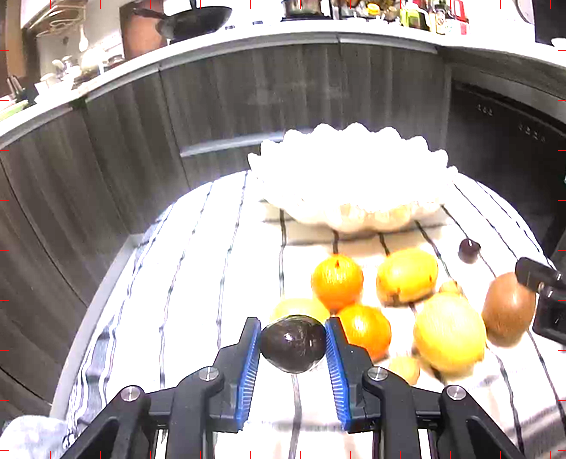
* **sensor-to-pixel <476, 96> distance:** 58 cm
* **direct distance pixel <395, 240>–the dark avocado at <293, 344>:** 24 cm
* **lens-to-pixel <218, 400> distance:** 6 cm
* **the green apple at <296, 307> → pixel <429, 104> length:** 96 cm
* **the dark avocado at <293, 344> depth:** 10 cm
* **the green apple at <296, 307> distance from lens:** 18 cm
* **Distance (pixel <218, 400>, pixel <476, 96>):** 93 cm
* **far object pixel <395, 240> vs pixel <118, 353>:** pixel <395, 240>
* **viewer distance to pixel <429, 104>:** 78 cm
